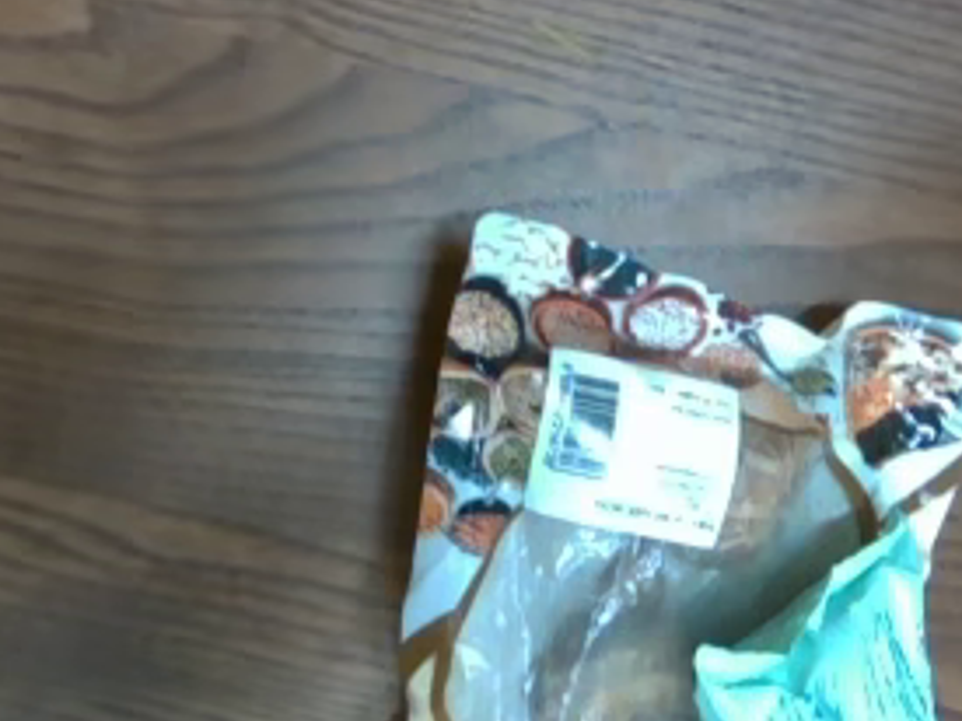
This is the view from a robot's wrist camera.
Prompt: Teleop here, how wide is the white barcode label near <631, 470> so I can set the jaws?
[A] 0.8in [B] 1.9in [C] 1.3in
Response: B

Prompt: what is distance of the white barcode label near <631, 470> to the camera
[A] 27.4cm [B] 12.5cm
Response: A

